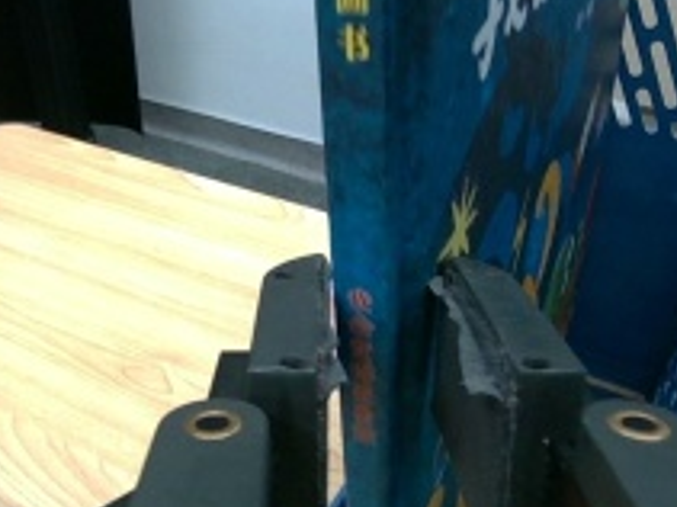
**Question:** how far the blue book at pixel <447, 126> from the spot at <425, 24>
**Answer:** 0.7 inches

**Question:** Compared with the spot at <627, 470>, is the blue book at pixel <447, 126> closer to the camera?
**Answer:** no

**Question:** Which lies at a shorter distance from the camera: the spot at <409, 49> or the spot at <203, 113>?
**Answer:** the spot at <409, 49>

**Question:** The spot at <20, 168> — depth?
**Answer:** 20.6 inches

**Question:** Camera-to-spot at <425, 24> range?
**Answer:** 3.1 inches

**Question:** What's the z-distance of the spot at <441, 229> from the camera?
**Answer:** 3.9 inches

